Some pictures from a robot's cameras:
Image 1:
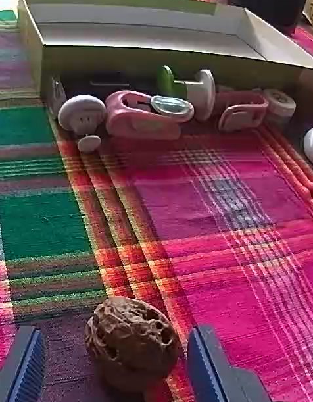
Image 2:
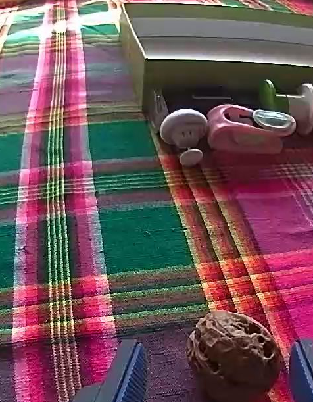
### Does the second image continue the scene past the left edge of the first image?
yes

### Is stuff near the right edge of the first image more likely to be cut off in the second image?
yes

